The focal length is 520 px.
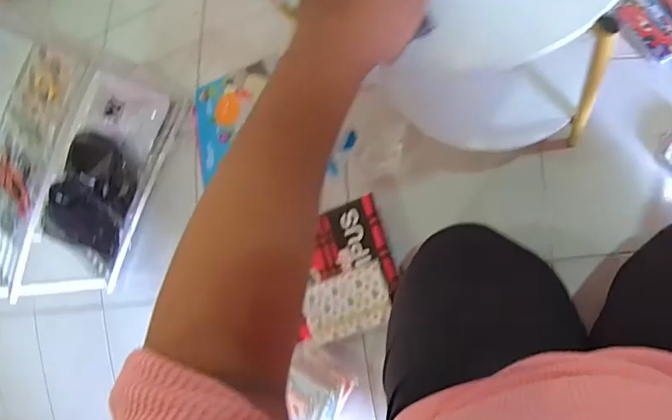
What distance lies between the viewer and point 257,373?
322 millimetres

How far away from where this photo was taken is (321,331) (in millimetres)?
770

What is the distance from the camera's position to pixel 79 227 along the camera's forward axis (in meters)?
0.92

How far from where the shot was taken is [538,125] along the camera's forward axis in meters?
0.61

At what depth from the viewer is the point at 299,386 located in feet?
2.51

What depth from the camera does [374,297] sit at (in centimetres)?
74.1

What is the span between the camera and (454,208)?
2.477 ft

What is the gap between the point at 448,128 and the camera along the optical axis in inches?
26.70
